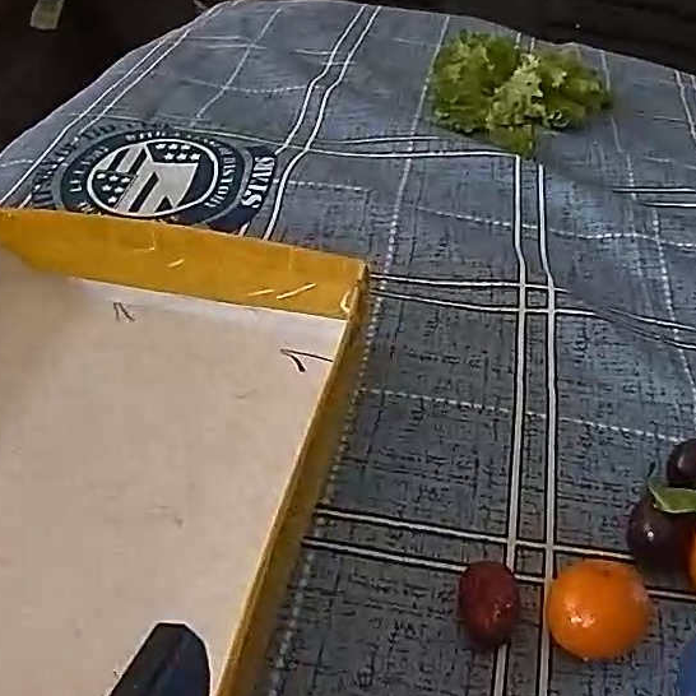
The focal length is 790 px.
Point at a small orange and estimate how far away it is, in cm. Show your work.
Location: (594, 612)
Edge pixels: (546, 609), (650, 609)
Apparent size = 650 - 546 = 104 px
True size ≈ 3.4 cm
Distance from the camera = focal length * true size / apparent size = 790 * 3.4 / 104 = 25.8 cm
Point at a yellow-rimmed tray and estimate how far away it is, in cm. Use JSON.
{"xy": [56, 434], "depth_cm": 29.0}
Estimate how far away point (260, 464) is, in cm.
29.5
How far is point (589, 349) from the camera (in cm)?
36.8
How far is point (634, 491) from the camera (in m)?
0.31
